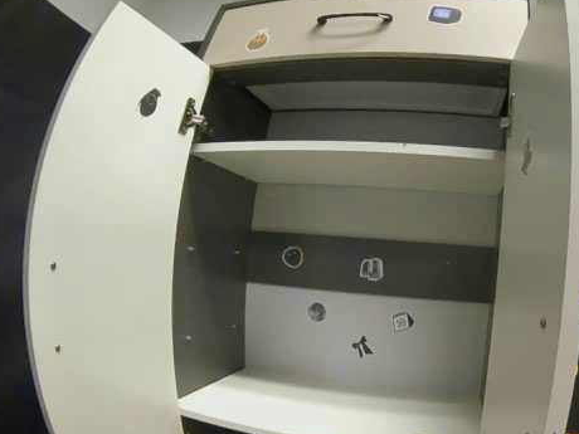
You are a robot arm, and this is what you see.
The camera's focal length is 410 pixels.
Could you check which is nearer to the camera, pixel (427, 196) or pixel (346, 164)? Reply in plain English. In this photo, of pixel (427, 196) and pixel (346, 164), the one closer to the camera is pixel (346, 164).
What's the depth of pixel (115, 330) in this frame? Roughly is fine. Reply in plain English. From where the picture was taken, pixel (115, 330) is about 47 centimeters away.
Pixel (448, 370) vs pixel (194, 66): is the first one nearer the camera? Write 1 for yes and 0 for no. 0
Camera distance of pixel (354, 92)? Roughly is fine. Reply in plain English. Measured from the camera, pixel (354, 92) is 73 centimeters away.
